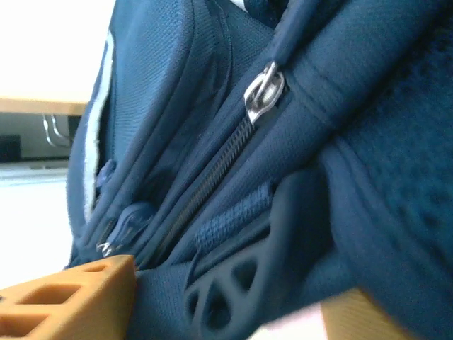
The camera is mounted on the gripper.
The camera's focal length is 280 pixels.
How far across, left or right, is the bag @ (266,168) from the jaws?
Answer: Right 10 mm
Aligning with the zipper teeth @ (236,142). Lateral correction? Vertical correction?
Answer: Right 3 mm, up 44 mm
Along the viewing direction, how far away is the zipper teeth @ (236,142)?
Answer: About 79 mm
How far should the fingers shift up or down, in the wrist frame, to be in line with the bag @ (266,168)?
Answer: Up 41 mm
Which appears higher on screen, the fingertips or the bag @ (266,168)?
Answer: The bag @ (266,168)
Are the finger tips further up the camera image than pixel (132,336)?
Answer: Yes
